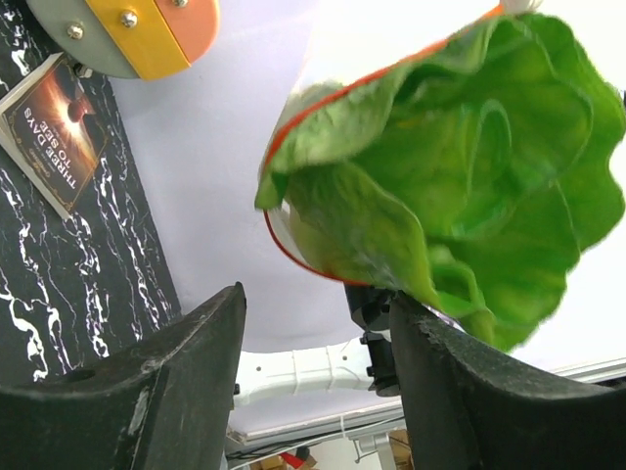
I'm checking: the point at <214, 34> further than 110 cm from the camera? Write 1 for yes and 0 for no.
0

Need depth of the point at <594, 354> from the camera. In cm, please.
Approximately 84.9 cm.

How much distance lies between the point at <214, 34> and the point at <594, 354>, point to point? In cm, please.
93.3 cm

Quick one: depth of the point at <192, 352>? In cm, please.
It's 9.0 cm away.

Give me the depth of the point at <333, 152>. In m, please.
Its depth is about 0.137 m.

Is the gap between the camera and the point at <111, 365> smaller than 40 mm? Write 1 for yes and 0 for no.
0

